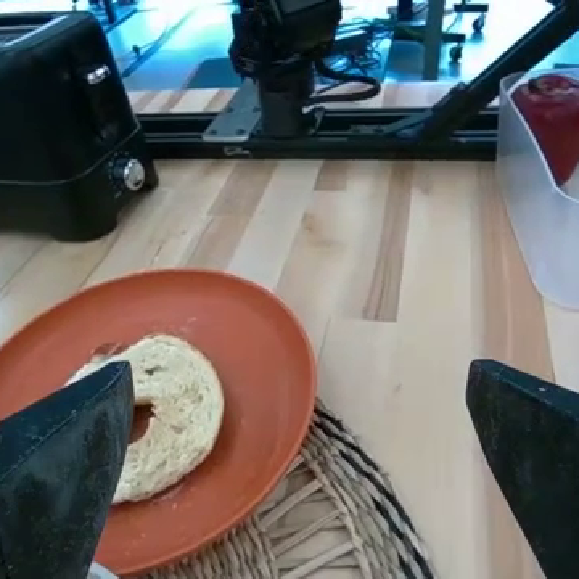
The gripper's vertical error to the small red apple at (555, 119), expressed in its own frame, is 47 mm up.
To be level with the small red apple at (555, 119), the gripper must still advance 298 mm.
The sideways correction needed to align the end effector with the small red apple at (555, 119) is 206 mm right.
